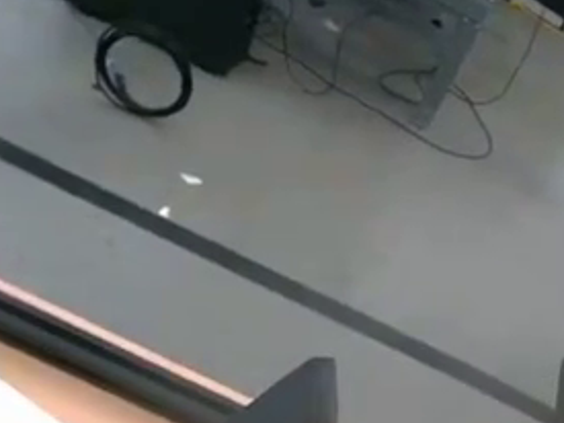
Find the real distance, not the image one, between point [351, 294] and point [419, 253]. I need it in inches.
13.3
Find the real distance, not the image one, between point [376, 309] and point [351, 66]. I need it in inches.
52.1
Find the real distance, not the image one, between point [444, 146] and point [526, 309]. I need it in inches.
32.0
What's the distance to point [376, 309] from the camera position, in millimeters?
1764
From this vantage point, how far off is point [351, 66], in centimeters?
277.5
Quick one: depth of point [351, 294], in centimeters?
177.5
